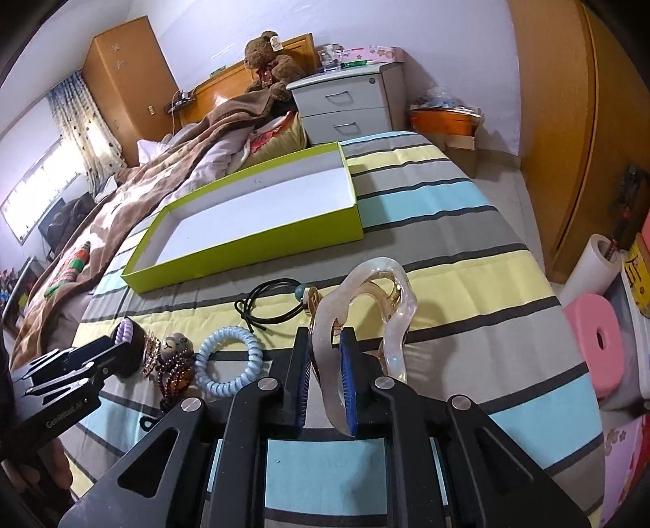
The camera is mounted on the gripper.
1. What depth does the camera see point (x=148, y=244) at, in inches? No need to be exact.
Roughly 11 inches.
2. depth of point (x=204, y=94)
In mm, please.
1420 millimeters or so.
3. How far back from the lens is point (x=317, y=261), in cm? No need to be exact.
Roughly 20 centimeters.
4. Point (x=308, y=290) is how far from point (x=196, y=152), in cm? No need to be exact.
The distance is about 98 centimeters.
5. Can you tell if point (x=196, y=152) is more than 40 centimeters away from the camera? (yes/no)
yes
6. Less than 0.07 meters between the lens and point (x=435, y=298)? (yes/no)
no
